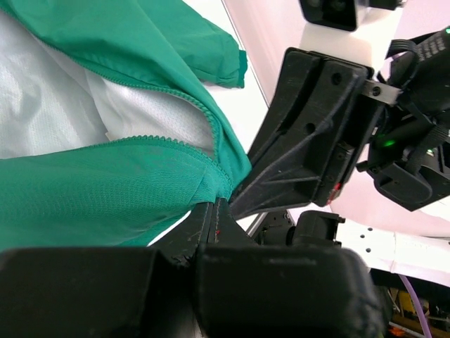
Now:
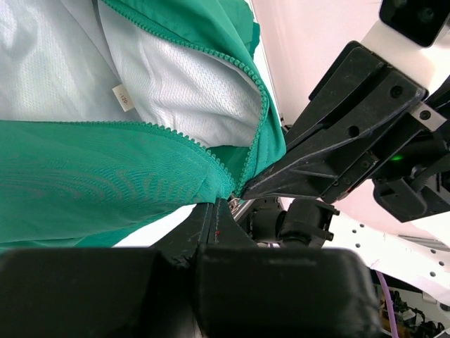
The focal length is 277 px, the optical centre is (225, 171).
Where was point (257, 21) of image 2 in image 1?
[245, 48]
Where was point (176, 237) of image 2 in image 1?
on the gripper
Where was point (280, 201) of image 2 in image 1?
[291, 216]
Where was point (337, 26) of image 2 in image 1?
hidden
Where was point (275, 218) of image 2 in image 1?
[284, 235]
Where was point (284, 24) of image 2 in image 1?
[271, 47]
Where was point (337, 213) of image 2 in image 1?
[343, 220]
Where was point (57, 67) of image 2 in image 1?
[60, 123]
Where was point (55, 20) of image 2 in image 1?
[56, 82]
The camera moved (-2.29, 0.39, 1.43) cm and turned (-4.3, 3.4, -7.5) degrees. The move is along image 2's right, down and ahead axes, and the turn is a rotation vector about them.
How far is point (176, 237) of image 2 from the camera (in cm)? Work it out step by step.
In image 1: it moves with the camera, so can't triangulate
Depth by eye ≈ 8.8 cm
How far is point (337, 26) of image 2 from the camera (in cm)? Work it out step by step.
In image 1: hidden, so can't triangulate
Depth by eye ≈ 56.1 cm
